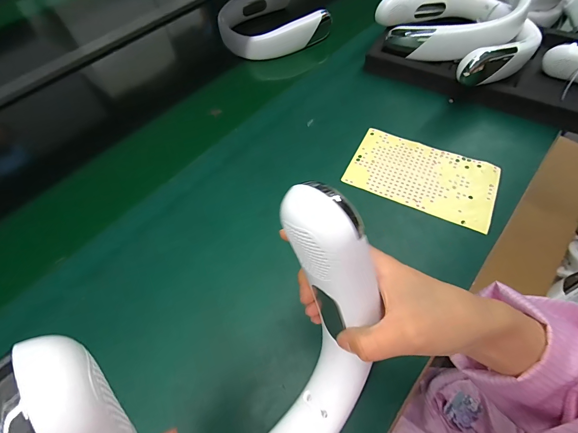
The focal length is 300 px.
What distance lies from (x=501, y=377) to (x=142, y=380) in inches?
12.41

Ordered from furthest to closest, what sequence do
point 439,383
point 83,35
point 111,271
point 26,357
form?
1. point 83,35
2. point 439,383
3. point 111,271
4. point 26,357

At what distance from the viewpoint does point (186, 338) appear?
0.323 m

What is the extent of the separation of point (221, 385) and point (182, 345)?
6.0cm

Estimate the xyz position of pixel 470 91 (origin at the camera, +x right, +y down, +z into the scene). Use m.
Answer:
(0.286, -0.197, 0.476)

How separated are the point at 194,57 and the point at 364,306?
1.874 m

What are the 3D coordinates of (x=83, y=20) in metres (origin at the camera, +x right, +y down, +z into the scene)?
(-0.897, -0.854, 1.321)

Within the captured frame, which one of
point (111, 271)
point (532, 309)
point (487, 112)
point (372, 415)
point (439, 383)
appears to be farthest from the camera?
point (487, 112)

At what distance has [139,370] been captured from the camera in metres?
0.295

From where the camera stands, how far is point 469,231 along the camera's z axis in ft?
1.207

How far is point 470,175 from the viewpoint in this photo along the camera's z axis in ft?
1.332

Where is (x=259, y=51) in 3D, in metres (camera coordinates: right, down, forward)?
(-0.058, -0.325, 0.596)

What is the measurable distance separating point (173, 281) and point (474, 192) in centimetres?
39.4

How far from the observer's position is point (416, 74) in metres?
0.508

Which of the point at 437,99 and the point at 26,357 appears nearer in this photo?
the point at 26,357

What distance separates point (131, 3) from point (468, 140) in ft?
5.305

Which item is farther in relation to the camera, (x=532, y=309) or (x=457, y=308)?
(x=532, y=309)

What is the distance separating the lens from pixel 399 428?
0.372 metres

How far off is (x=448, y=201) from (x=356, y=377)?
0.845 feet

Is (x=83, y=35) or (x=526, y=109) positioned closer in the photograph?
(x=526, y=109)

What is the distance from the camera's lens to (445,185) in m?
0.405

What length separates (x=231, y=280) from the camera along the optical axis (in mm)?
355

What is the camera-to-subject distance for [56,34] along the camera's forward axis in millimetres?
1249
